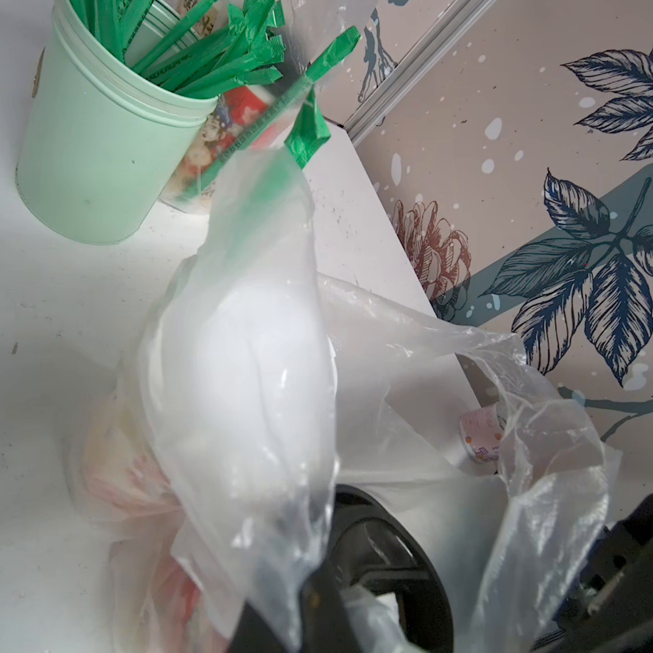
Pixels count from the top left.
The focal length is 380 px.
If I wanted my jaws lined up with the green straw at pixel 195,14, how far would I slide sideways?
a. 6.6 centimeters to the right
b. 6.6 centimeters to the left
b. 6.6 centimeters to the left
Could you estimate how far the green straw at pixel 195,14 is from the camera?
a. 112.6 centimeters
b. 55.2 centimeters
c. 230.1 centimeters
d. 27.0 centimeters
d. 27.0 centimeters
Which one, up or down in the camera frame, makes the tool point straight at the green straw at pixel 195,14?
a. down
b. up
b. up
